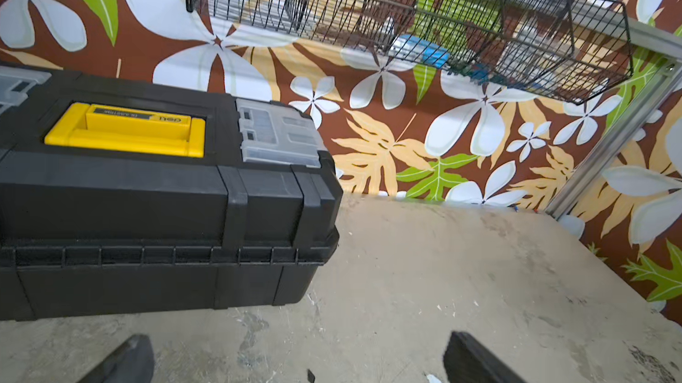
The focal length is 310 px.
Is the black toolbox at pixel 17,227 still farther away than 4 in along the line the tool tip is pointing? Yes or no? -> yes
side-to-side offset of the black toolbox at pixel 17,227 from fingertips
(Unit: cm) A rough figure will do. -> 22 cm left or so.
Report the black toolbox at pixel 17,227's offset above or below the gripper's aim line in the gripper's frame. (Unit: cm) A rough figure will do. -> Move the gripper 5 cm down.
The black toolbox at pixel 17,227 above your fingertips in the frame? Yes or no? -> Yes.
